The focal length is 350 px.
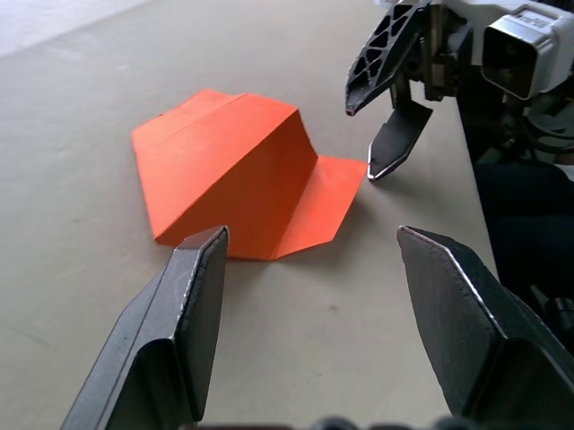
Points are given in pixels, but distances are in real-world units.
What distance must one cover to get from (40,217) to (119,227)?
0.034 m

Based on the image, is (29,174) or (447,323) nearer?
(447,323)

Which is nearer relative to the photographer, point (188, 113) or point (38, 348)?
point (38, 348)

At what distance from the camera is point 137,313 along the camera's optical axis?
0.062m

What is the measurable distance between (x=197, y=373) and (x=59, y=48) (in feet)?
0.858

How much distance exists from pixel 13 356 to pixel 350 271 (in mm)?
153

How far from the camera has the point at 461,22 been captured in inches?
8.14

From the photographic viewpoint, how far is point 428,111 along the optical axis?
9.65 inches

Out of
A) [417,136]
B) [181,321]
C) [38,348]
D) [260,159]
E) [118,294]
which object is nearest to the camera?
[181,321]

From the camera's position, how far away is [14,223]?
0.154 m

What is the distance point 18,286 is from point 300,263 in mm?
125

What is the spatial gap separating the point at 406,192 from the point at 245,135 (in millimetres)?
128

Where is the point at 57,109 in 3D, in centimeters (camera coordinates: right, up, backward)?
(-13.3, 6.1, -20.4)

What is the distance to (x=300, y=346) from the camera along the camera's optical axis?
0.527ft

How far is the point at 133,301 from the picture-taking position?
0.212 ft

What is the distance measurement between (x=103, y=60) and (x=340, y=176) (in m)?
0.183

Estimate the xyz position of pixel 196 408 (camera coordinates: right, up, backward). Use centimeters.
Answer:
(-1.7, -3.7, -6.7)

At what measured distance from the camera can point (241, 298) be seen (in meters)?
0.168

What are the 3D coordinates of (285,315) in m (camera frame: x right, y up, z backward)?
(0.000, -0.049, -0.168)

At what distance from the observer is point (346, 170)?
224 millimetres

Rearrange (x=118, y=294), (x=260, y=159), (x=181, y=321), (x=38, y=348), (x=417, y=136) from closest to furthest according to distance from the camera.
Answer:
1. (x=181, y=321)
2. (x=38, y=348)
3. (x=118, y=294)
4. (x=260, y=159)
5. (x=417, y=136)

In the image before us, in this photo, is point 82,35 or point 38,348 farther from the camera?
point 82,35

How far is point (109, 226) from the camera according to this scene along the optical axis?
0.168m
